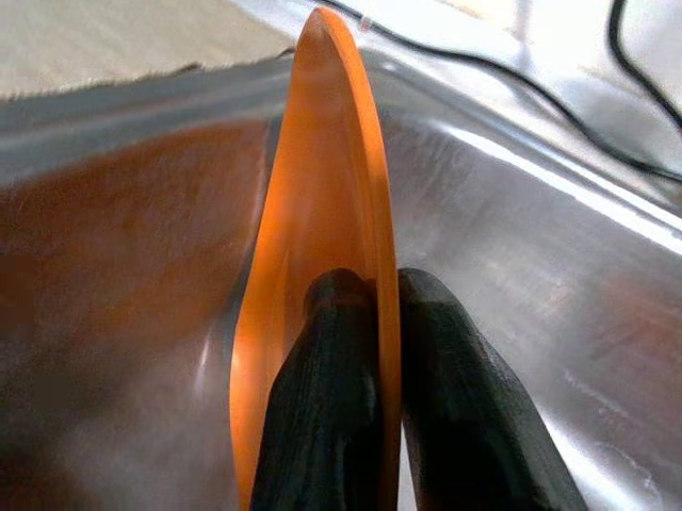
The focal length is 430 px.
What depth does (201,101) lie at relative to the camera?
18.4cm

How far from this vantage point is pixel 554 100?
0.991 feet

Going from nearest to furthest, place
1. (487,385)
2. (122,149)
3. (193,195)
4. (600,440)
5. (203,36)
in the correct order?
(487,385), (122,149), (193,195), (203,36), (600,440)

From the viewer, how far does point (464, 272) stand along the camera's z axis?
0.958 feet

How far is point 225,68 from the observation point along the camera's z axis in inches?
8.47

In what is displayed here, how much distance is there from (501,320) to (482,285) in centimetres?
3.0

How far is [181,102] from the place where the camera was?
0.178m

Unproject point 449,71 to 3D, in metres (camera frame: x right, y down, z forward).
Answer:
(0.087, -0.135, 0.326)

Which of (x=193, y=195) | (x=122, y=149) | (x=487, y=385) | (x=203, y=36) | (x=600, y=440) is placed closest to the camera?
(x=487, y=385)

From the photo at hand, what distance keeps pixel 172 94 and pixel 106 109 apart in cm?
3.1

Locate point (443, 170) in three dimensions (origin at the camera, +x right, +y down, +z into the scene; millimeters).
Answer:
(66, -47, 262)

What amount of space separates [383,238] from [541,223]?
216 millimetres

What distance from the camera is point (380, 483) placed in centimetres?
6.3

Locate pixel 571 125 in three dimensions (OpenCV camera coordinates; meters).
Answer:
(0.168, -0.087, 0.302)

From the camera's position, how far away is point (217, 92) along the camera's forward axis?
0.194 meters

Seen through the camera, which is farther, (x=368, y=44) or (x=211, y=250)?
(x=368, y=44)

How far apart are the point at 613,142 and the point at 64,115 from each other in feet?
1.052

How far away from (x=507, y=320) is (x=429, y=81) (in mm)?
178

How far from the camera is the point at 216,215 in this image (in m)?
0.187

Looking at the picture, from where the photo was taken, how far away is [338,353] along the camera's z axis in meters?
0.063

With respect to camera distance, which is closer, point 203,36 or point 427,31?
point 203,36

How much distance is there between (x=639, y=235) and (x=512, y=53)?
0.164 metres

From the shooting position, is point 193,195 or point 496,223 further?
point 496,223
